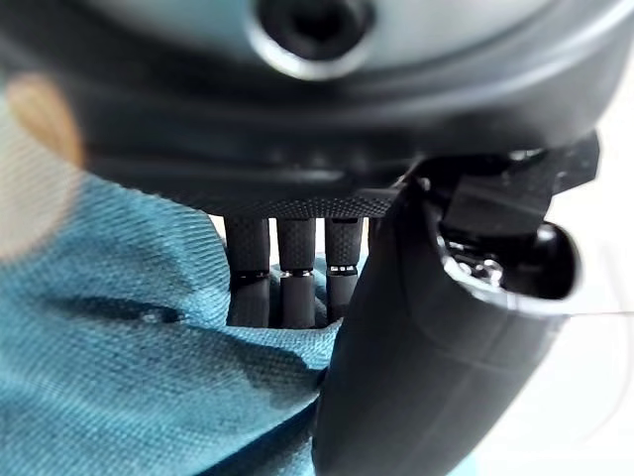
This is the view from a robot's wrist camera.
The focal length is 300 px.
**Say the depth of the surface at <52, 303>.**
66 mm

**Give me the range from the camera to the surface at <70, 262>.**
67 mm

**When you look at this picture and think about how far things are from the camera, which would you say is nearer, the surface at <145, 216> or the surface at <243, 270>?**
the surface at <145, 216>

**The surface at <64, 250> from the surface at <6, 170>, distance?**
19 mm

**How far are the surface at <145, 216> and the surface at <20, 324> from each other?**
33 mm

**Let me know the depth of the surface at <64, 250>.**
67 mm

